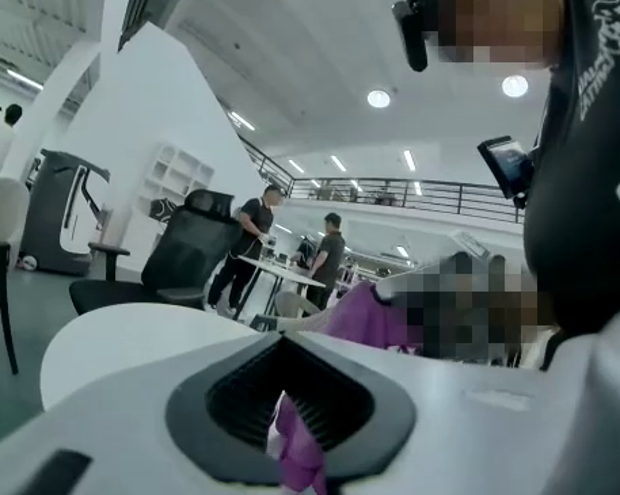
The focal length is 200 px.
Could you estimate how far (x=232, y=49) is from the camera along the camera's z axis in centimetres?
361.5

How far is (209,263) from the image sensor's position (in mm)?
1010

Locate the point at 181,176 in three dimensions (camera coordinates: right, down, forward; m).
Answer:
(-2.028, -1.120, 2.734)

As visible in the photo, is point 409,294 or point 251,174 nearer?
point 409,294

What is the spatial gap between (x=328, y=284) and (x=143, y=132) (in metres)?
3.309

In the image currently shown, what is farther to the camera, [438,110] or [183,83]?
[438,110]

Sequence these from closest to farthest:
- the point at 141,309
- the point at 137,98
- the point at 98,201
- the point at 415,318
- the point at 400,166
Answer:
the point at 415,318 → the point at 141,309 → the point at 98,201 → the point at 137,98 → the point at 400,166

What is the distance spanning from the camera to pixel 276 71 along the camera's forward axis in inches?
167.41

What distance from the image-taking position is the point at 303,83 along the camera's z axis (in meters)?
4.533

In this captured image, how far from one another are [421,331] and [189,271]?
3.652ft

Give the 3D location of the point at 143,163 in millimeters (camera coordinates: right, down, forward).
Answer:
(-2390, -1214, 2225)

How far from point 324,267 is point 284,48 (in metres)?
5.141

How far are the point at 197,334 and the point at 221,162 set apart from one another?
362.8 centimetres

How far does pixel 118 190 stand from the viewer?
202.8cm

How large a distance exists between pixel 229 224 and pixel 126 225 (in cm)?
240.3

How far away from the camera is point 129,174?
2.101 metres

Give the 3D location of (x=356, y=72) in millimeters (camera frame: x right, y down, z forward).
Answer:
(1246, -4133, 3948)

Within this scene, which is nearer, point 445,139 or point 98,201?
point 98,201

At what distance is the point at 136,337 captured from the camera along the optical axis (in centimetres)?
28.5

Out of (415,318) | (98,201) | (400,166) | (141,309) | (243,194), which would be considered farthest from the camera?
(400,166)

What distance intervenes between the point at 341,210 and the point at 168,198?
4278 mm

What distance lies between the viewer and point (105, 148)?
173.4cm

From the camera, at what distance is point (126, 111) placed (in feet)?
5.952
